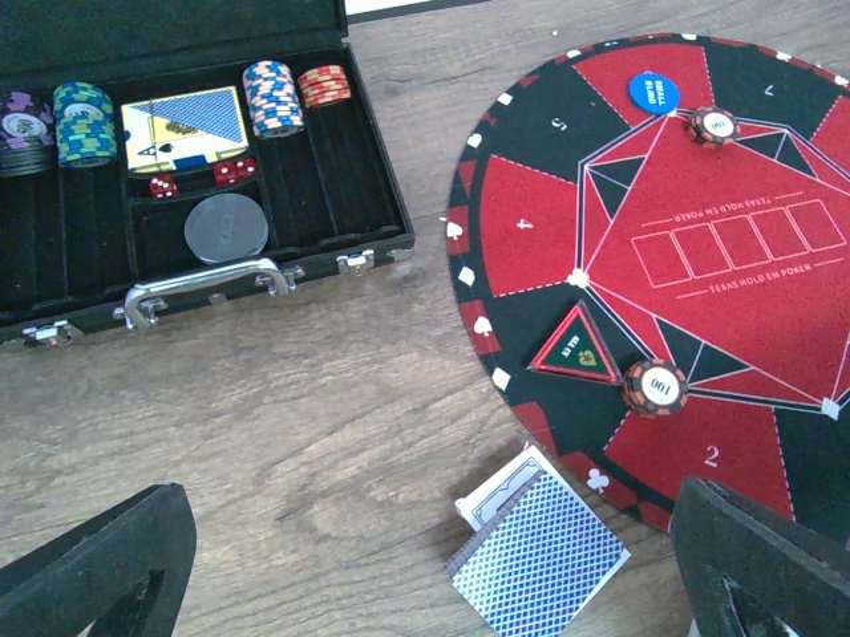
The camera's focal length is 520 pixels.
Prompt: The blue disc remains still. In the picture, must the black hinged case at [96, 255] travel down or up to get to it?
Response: up

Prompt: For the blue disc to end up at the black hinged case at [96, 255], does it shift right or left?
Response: left

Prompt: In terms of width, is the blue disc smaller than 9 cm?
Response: yep

